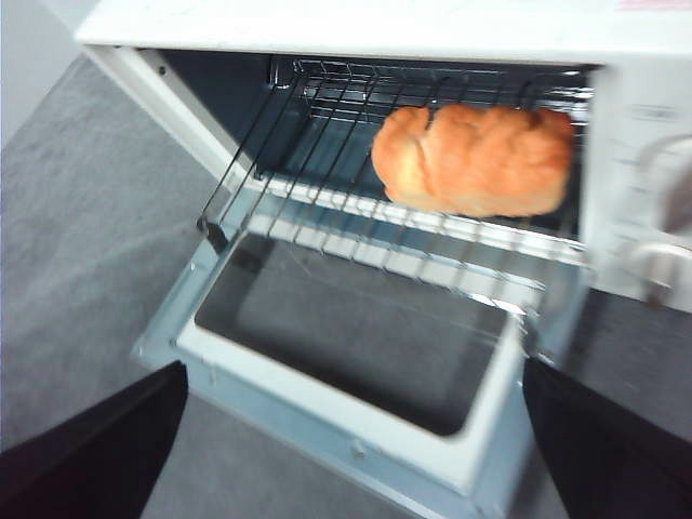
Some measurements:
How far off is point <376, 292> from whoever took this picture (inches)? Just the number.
14.6
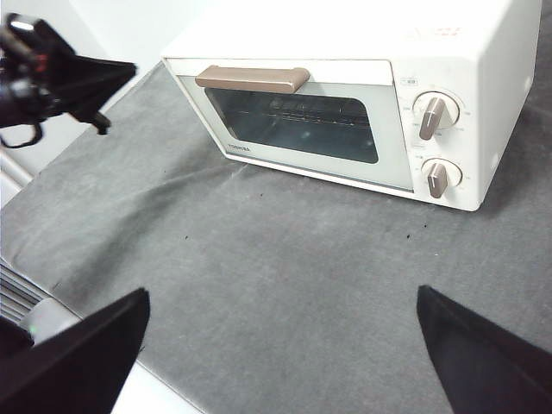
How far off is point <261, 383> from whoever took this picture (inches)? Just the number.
15.0
